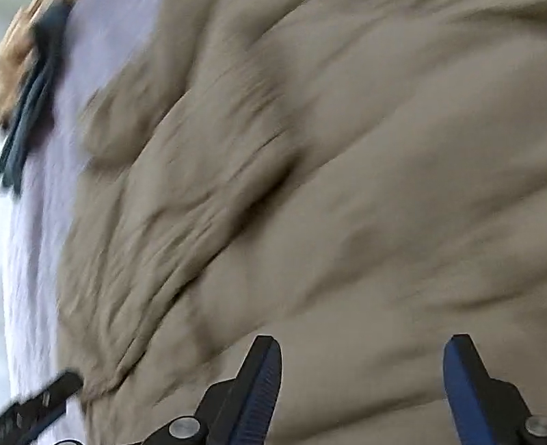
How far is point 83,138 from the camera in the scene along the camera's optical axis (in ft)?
1.372

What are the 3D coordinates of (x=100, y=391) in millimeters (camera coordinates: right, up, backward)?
(-181, -162, -375)

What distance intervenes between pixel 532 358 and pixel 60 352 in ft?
1.552

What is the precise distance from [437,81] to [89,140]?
35.9 cm

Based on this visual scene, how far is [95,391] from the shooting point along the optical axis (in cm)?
38.3

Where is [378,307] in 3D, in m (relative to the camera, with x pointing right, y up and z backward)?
(0.043, -0.035, -0.168)

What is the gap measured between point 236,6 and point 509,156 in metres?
0.254

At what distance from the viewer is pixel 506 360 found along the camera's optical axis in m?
0.123

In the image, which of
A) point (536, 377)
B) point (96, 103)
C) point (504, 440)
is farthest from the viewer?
point (96, 103)

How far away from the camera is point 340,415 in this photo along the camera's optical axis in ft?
0.537

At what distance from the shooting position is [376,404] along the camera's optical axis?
153 millimetres

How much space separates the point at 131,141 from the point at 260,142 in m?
0.190

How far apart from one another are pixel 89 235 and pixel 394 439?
350mm

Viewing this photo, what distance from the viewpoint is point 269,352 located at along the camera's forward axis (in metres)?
0.108

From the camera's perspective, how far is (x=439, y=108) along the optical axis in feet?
0.535

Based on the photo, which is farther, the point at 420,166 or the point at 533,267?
the point at 420,166

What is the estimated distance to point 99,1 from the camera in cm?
71.4

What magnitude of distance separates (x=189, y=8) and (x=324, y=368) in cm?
30.5

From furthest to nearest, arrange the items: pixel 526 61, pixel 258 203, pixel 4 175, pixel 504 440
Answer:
1. pixel 4 175
2. pixel 258 203
3. pixel 526 61
4. pixel 504 440

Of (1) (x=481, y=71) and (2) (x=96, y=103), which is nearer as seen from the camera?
(1) (x=481, y=71)

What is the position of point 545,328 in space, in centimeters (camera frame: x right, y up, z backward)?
(9.0, -3.6, -11.7)

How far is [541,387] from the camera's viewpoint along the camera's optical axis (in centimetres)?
11.1

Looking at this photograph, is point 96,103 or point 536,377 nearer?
point 536,377
